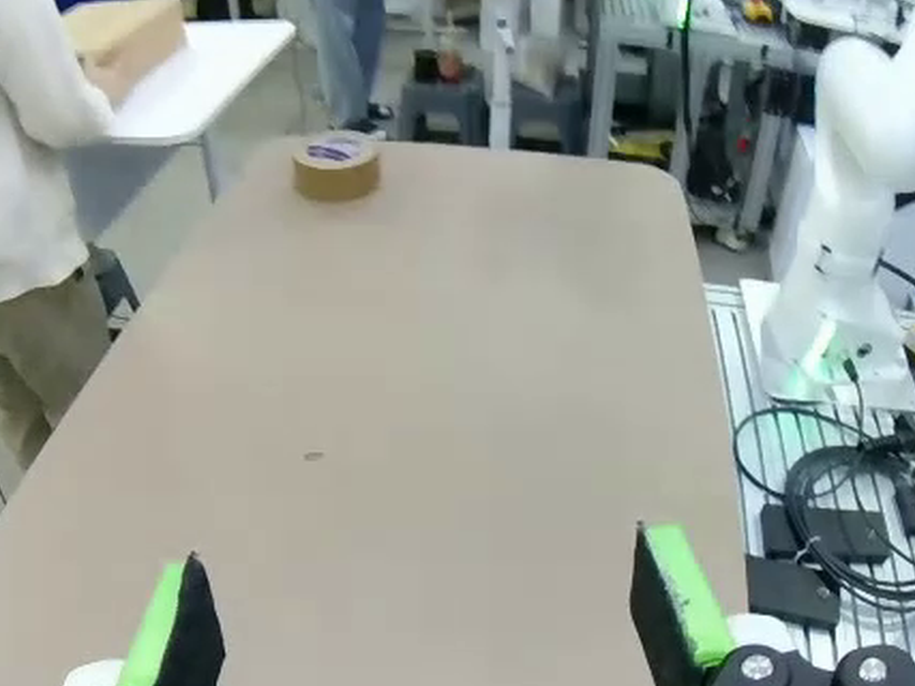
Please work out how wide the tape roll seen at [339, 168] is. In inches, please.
4.1 inches
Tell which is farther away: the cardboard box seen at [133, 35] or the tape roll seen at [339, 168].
the cardboard box
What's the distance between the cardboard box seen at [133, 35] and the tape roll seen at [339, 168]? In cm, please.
64.4 centimetres
